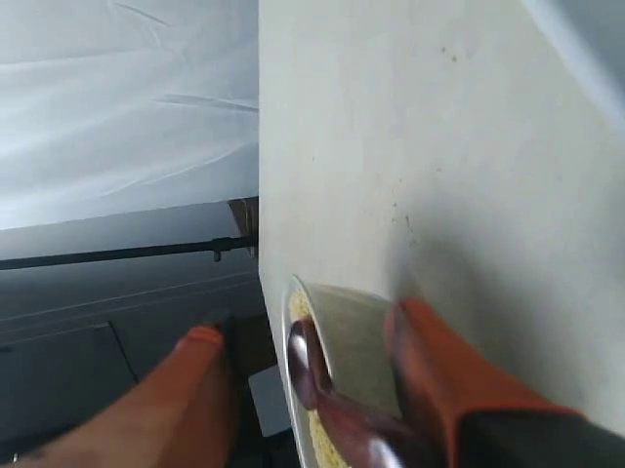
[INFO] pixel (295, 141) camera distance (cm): 43.7
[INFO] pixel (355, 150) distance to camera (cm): 27.9
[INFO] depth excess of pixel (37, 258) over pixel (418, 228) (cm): 69.4
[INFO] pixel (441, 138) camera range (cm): 18.3
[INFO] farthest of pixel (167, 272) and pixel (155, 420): pixel (167, 272)
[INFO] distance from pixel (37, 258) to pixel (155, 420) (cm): 96.9
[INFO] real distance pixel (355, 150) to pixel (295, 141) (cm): 16.5
